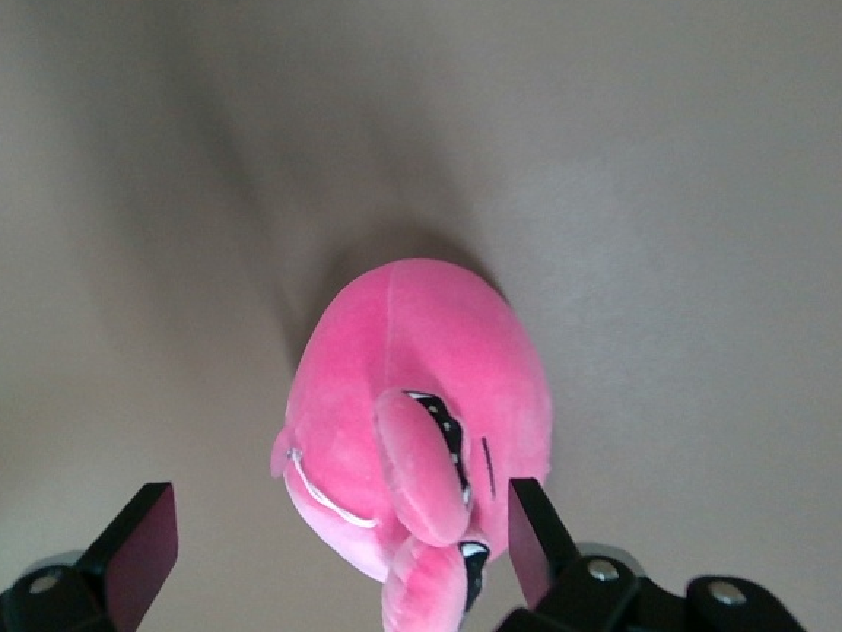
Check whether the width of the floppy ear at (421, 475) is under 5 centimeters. Yes
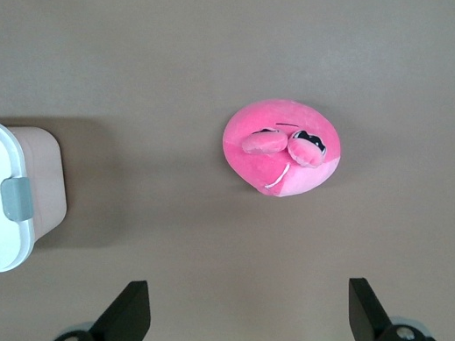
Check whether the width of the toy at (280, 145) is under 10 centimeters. No
